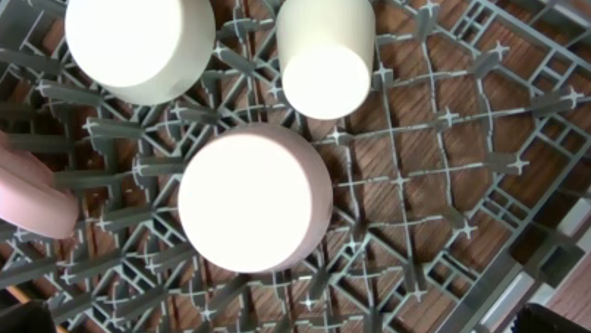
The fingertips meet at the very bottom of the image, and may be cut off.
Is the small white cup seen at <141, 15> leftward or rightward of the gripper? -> left
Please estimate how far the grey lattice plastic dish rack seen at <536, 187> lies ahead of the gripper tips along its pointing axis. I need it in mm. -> around 257 mm
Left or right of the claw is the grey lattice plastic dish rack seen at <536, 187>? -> right
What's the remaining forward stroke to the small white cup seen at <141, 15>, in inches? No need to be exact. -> around 12 in
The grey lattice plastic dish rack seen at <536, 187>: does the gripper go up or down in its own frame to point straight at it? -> down
